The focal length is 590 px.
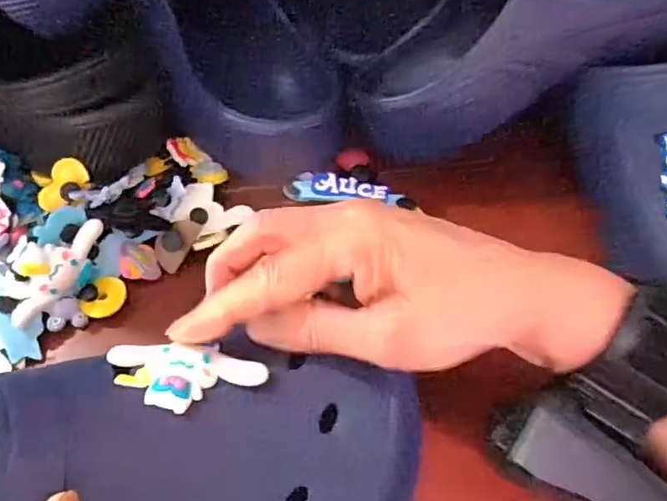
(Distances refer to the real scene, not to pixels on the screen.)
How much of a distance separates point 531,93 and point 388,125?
8.6 cm

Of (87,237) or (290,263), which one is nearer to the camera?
(290,263)

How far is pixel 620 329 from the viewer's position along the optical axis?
0.223 m

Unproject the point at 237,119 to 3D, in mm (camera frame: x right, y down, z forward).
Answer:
(-62, -85, 374)

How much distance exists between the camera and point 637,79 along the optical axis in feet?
1.002

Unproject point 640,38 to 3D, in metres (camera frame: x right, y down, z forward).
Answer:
(0.164, -0.114, 0.314)

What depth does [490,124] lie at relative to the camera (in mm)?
352

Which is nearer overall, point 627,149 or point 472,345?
point 472,345

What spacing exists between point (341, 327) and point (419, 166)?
0.170m

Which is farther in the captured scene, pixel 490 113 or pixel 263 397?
pixel 490 113

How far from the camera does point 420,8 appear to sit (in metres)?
0.368

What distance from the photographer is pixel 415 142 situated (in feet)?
1.197

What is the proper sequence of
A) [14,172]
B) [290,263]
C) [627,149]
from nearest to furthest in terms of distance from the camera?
[290,263]
[627,149]
[14,172]

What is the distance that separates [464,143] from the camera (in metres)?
0.357

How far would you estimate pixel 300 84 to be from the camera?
37.9 cm

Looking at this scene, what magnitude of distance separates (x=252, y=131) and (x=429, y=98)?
0.373ft

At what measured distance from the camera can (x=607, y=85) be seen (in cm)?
31.8

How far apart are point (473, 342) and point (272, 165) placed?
20.0 cm

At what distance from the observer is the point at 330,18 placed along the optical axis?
380 millimetres

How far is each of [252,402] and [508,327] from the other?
0.101m

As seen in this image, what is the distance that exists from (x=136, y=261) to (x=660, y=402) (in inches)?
10.21

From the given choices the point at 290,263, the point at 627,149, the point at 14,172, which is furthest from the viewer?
the point at 14,172

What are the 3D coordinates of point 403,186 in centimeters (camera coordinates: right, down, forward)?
(4.4, -4.0, 36.9)
